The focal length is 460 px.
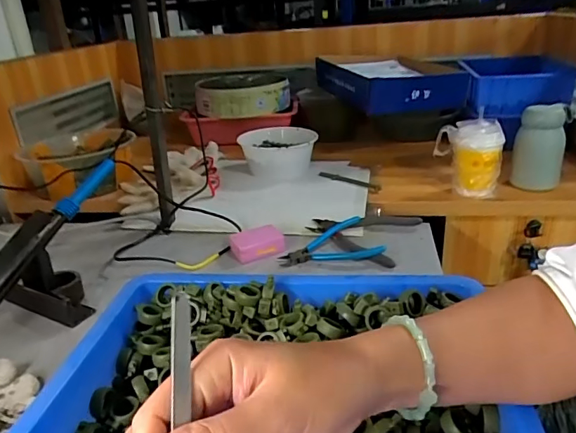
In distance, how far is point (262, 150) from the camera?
923 millimetres

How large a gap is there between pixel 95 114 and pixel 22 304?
0.854 m

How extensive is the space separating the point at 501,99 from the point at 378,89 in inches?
10.50

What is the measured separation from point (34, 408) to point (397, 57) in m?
1.171

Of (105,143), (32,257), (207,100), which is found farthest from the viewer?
(207,100)

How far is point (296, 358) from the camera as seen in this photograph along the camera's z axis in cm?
23.1

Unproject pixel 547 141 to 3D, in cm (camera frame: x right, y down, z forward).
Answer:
(44.9, -12.9, 79.3)

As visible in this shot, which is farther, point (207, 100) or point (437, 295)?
point (207, 100)

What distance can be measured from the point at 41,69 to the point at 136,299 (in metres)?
0.850

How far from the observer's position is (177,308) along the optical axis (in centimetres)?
22.2

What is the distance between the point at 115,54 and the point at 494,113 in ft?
3.683

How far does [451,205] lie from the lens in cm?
81.7

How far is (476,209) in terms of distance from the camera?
31.89 inches

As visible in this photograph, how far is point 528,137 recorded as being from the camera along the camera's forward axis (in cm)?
81.0

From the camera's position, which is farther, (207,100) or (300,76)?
(300,76)

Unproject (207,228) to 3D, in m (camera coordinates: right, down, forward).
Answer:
(-0.140, 0.021, 0.798)

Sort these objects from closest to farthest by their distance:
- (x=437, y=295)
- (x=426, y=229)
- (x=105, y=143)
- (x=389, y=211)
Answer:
(x=437, y=295)
(x=426, y=229)
(x=389, y=211)
(x=105, y=143)

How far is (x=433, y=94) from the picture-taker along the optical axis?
3.158 ft

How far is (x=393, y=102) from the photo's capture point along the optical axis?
39.26 inches

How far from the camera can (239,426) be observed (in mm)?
198

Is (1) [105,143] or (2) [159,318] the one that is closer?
(2) [159,318]

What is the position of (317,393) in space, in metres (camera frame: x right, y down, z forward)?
(0.014, 0.086, 0.222)

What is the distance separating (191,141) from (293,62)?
44.3 cm
